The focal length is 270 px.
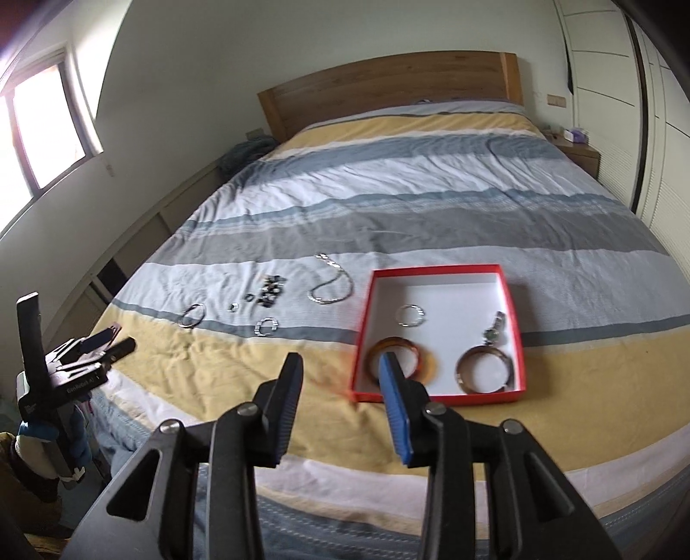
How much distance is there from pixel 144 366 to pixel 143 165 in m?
1.472

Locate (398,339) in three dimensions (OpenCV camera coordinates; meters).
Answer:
(0.078, 0.069, 0.353)

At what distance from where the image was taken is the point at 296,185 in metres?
0.930

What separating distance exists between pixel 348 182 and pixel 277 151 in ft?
3.076

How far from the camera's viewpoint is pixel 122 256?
1157 mm

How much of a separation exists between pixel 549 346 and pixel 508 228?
0.916ft

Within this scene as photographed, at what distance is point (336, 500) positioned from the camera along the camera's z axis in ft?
0.720

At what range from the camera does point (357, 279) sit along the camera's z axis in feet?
1.535

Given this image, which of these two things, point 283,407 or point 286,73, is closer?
point 283,407

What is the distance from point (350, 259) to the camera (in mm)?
508

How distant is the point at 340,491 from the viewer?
22.8 cm

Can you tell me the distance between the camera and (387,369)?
0.107 meters

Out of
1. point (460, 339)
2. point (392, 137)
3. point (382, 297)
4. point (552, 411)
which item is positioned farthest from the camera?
point (392, 137)

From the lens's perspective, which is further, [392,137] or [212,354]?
[392,137]

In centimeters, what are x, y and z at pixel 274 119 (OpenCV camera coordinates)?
(-51.1, -130.4, 167.2)

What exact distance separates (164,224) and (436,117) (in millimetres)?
1789

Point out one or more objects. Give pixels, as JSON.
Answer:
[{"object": "loose chain necklace", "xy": [331, 290]}]

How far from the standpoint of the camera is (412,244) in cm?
49.6
